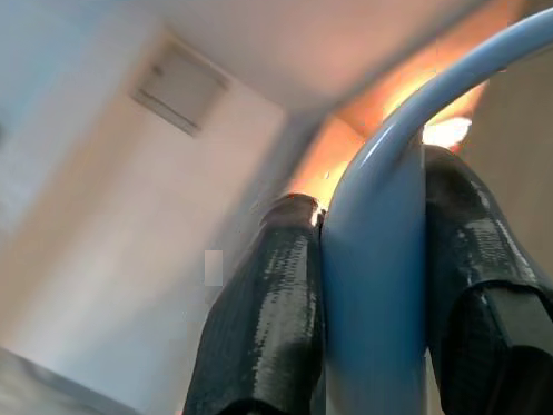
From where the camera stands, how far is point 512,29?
6.8 cm

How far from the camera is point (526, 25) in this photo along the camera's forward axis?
66mm

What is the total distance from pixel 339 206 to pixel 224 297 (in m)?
0.023

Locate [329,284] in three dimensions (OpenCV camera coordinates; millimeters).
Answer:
(9, 13, 76)

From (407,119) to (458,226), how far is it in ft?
0.061

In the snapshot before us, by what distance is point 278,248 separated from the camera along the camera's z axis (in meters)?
0.069

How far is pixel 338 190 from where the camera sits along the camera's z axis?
0.242ft

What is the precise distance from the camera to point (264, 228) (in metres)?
0.075

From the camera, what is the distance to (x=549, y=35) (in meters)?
0.065

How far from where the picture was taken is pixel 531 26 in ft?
0.216

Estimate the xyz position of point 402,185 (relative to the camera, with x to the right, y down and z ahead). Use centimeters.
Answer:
(2.0, -0.4, 7.1)

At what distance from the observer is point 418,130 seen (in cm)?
7.1

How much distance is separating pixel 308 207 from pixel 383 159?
0.65 inches

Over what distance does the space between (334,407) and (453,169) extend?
0.049 meters

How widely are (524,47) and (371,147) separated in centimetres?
2.8

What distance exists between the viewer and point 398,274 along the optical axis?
0.073 meters

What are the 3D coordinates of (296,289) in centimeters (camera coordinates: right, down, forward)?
(0.3, 1.2, 6.3)
